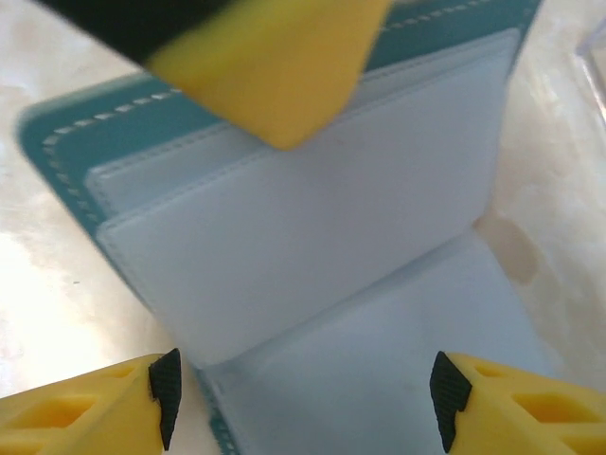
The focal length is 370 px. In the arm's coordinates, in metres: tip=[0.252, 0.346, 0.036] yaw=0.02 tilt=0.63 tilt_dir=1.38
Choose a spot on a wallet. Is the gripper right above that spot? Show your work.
Wallet: pixel (310, 274)
Going straight down, the gripper lands at: (294, 357)
Offset right in the picture ≈ 0.001 m
Offset up in the picture ≈ 0.024 m
Picture right, in the arm's axes = (cos(yaw), sin(yaw)) = (cos(0.02), sin(0.02)) = (1.000, 0.020)
Picture up, in the arm's axes = (-sin(yaw), cos(yaw)) = (-0.020, 1.000)
Move = offset right × picture right + offset up × picture up = 0.001 × (1.000, 0.020) + 0.024 × (-0.020, 1.000) = (0.001, 0.024) m
Target = tip + move = (0.252, 0.346) + (0.001, 0.024) = (0.253, 0.370) m
Distance to move = √(0.001² + 0.024²) = 0.024 m
Lined up (within 0.02 m)? 0.024 ≥ 0.02, so no
